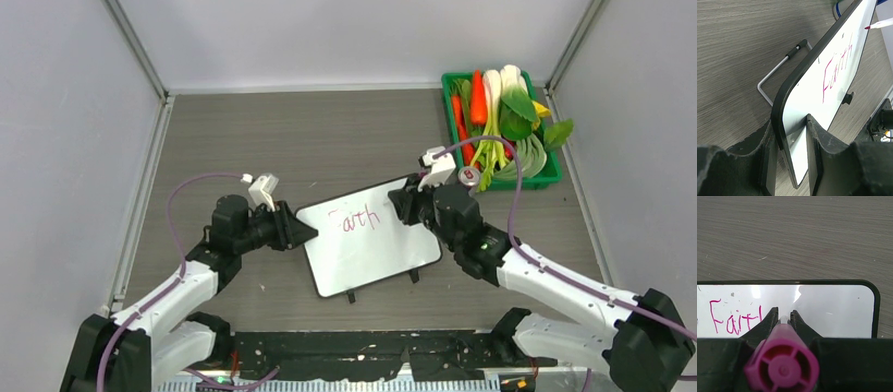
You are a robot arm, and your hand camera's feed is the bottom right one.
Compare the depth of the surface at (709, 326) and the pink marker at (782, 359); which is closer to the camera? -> the pink marker at (782, 359)
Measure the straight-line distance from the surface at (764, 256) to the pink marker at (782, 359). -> 380 millimetres
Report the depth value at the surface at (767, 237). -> 424 millimetres
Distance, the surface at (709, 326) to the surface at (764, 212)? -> 367 millimetres
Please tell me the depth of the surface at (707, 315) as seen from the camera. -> 239 millimetres
